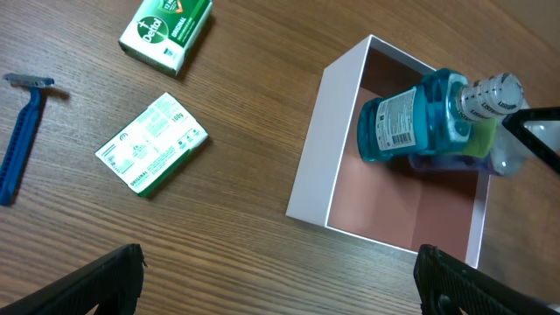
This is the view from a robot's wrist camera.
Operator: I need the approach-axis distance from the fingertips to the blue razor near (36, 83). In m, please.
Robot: Around 0.173 meters to go.
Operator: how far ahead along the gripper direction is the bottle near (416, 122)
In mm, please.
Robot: 187 millimeters along the approach axis.
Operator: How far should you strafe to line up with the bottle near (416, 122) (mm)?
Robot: It comes to 131 millimeters to the right.
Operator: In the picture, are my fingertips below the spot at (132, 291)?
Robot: No.
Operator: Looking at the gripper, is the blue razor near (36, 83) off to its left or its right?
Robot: The blue razor near (36, 83)? left.
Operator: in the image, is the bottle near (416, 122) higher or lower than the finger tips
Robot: The bottle near (416, 122) is higher in the image.
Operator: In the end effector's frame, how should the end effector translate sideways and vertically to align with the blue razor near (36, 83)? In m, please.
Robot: Shift 0.209 meters to the left and 0.024 meters up.
